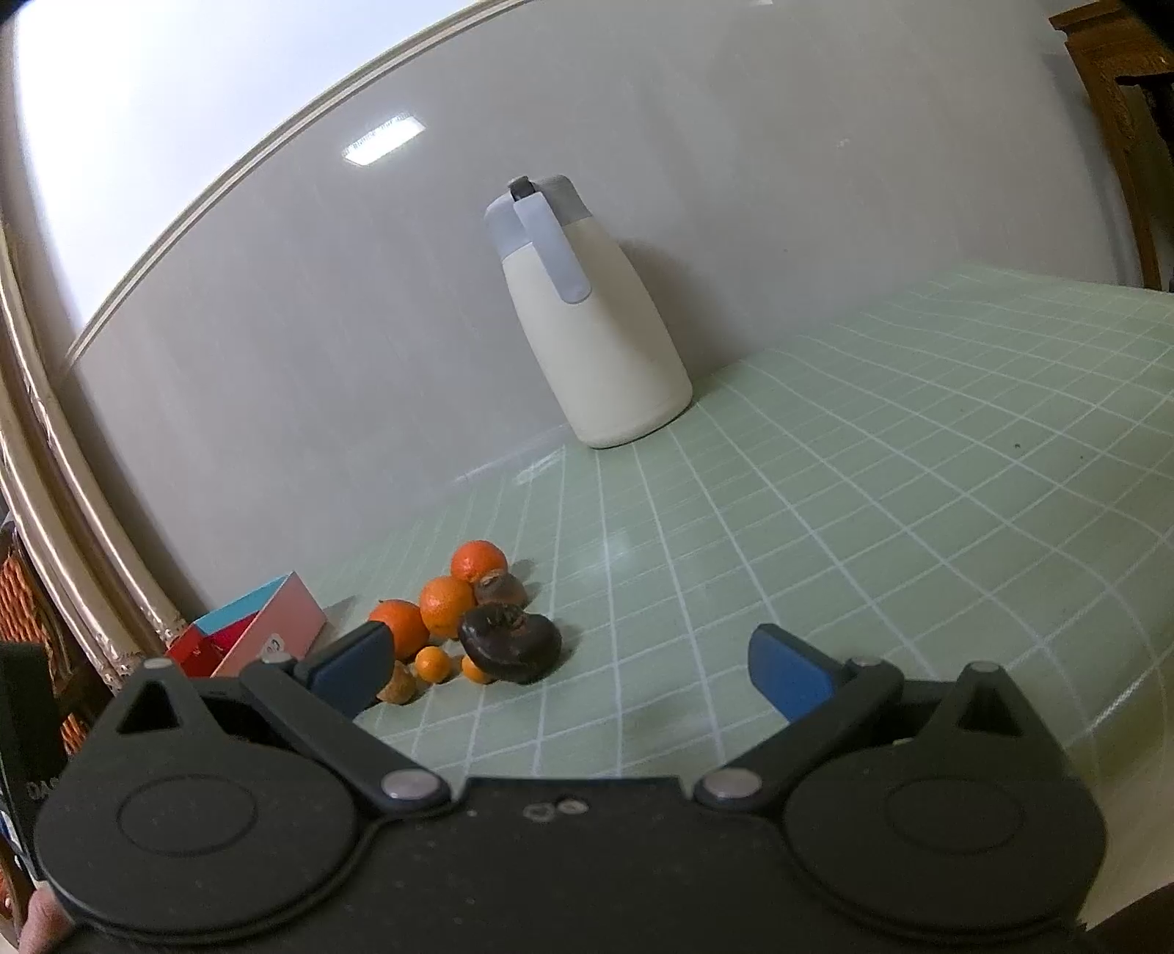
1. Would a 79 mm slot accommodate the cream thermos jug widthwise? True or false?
False
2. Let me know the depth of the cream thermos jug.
About 462 mm
